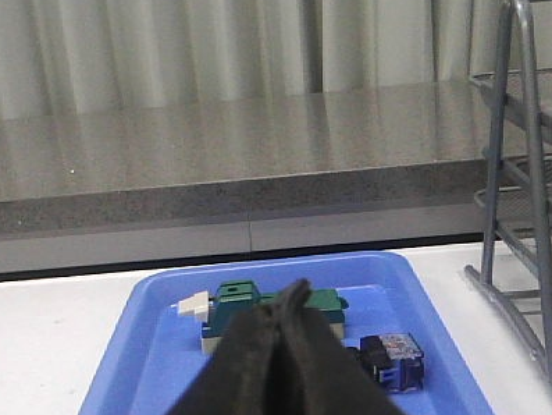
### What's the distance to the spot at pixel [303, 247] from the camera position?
around 30.3 inches

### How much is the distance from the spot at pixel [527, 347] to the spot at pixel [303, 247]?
around 12.3 inches

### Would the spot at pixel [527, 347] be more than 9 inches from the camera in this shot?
yes

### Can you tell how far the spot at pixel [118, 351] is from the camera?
around 21.1 inches

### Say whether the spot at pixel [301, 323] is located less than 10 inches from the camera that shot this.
yes

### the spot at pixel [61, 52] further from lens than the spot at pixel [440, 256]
yes

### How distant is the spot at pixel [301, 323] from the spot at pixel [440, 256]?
around 24.9 inches

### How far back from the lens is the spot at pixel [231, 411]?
around 3.3 inches

